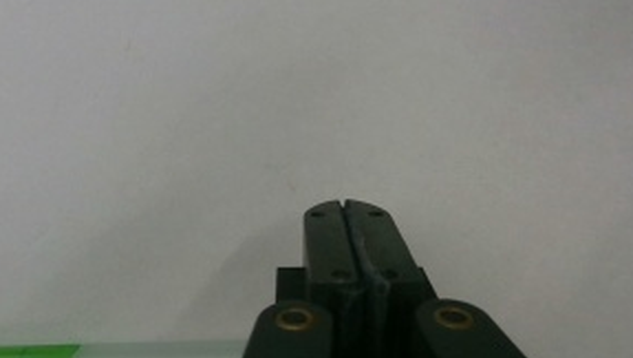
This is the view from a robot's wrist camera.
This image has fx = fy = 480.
Out of the surface at (576, 118) and the surface at (601, 306), which one is the farther away?
=> Given the surface at (576, 118) and the surface at (601, 306), the farther one from the lens is the surface at (576, 118).
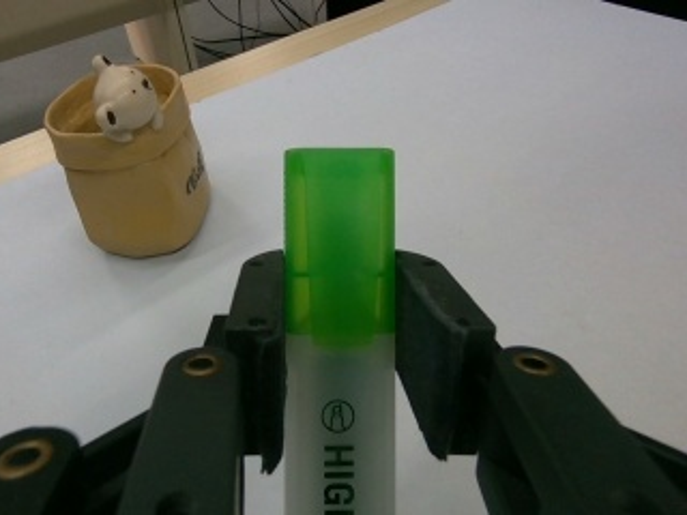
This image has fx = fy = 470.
Out of the surface at (424, 151) and the green highlighter at (340, 247), which one is the farther away?
=> Given the surface at (424, 151) and the green highlighter at (340, 247), the farther one from the lens is the surface at (424, 151).
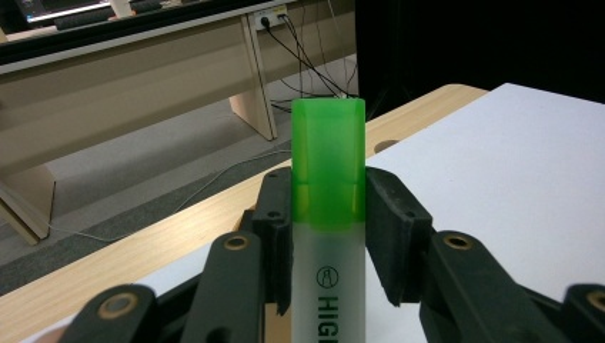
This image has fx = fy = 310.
Out of the surface at (229, 226) and the surface at (92, 112), which one is the farther away?
=> Given the surface at (229, 226) and the surface at (92, 112), the farther one from the lens is the surface at (92, 112).
